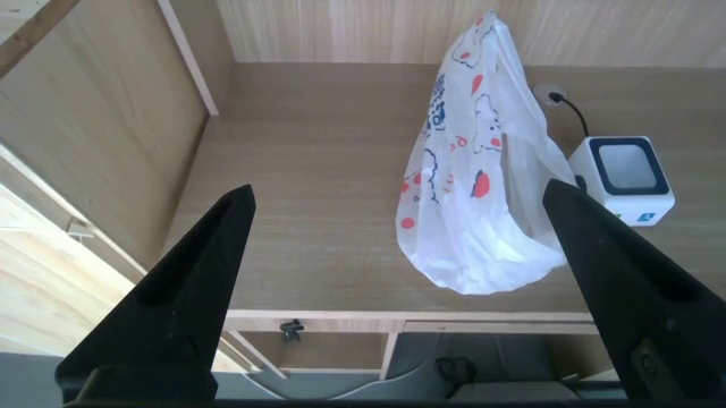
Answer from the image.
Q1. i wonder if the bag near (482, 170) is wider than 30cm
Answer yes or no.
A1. No

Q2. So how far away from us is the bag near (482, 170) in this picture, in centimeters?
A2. Roughly 38.8cm.

